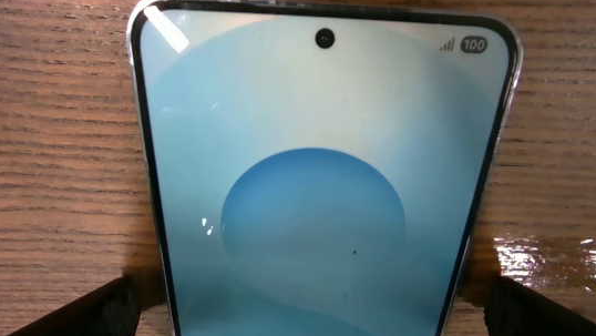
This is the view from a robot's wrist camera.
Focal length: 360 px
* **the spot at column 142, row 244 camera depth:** 9.5 cm.
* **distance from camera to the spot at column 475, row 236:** 9.0 cm.
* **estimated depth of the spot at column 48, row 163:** 8.7 cm.
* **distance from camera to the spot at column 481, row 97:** 7.3 cm.
